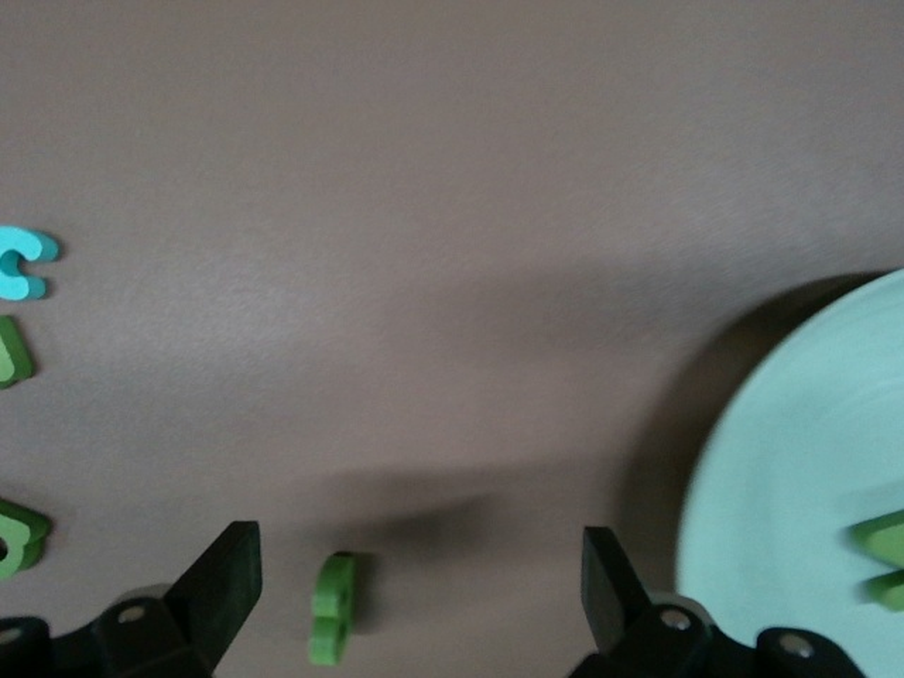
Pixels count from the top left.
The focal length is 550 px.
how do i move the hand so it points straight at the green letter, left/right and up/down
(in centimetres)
3.1 cm to the left, 2.8 cm down

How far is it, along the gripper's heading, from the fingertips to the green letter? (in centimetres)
1.6 cm

